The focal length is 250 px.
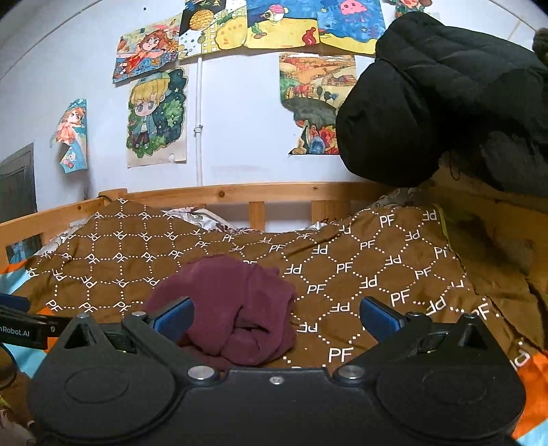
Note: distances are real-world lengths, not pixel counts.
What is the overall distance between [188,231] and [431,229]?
2.010 ft

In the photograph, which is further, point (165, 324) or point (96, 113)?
point (96, 113)

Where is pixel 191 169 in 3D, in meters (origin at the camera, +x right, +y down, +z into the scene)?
(-0.295, -0.235, 0.833)

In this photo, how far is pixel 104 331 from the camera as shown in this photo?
7.2 cm

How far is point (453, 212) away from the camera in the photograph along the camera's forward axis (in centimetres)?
48.1

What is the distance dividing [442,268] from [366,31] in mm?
841

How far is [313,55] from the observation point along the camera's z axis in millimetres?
708

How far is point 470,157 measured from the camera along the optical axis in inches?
14.87

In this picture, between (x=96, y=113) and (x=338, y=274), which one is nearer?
(x=338, y=274)

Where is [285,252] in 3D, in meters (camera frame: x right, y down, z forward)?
(0.018, 0.033, 0.555)

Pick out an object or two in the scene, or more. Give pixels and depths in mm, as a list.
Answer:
- black puffer jacket (445, 103): 335 mm
- garment (236, 309): 345 mm

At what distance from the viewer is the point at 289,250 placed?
55.9 cm

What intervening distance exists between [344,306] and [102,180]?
1.00 meters

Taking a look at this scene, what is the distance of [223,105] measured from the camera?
0.77 metres

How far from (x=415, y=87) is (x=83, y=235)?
823 mm

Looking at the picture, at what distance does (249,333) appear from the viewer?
312 millimetres

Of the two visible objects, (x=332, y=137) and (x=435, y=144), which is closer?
(x=435, y=144)

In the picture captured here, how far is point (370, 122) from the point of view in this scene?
460mm
